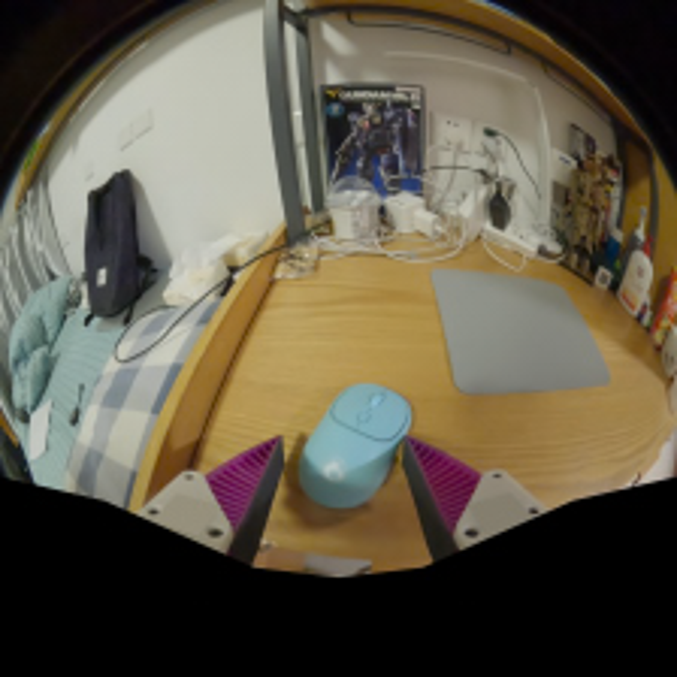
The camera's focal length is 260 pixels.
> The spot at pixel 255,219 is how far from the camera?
25.1 in
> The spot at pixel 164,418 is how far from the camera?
7.1 in
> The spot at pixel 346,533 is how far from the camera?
6.1 in
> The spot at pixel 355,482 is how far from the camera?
6.1 in
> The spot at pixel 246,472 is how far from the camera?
4.3 in
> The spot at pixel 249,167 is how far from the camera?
20.8 in
